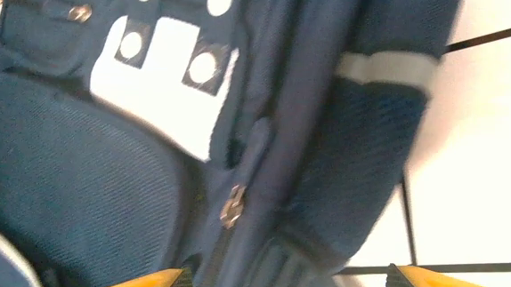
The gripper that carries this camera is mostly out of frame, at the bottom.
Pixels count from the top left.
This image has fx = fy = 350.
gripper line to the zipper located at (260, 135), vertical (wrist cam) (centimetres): up: 1.4
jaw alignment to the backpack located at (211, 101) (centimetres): left: 3.6, up: 2.1
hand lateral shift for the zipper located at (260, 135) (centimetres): left: 1.1
